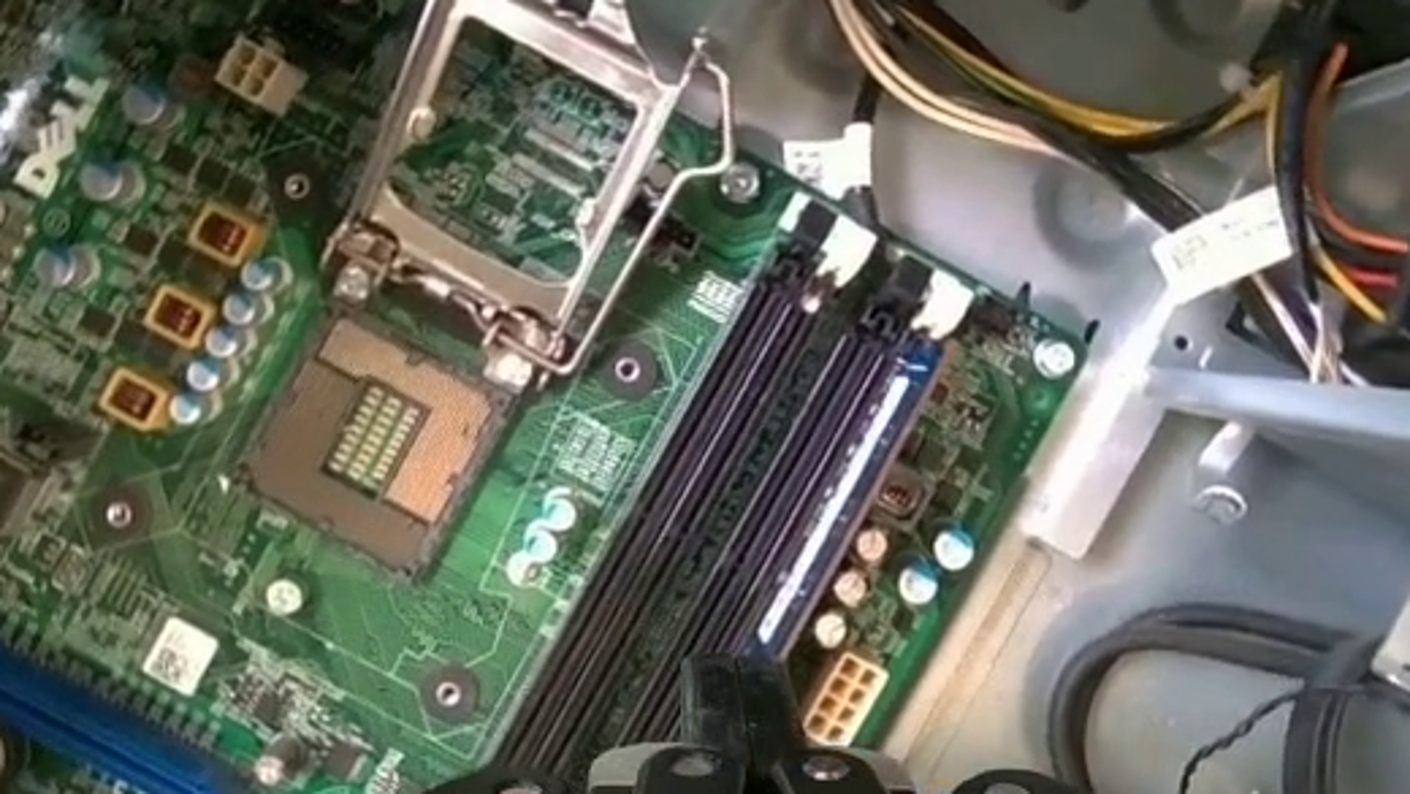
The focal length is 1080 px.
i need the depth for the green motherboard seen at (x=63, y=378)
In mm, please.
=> Approximately 213 mm.
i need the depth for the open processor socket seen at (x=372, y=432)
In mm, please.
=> Approximately 213 mm.
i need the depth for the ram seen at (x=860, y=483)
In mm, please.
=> Approximately 185 mm.
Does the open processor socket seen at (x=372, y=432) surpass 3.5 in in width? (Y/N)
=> N.
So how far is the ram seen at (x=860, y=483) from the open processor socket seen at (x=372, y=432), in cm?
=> Approximately 9.6 cm.
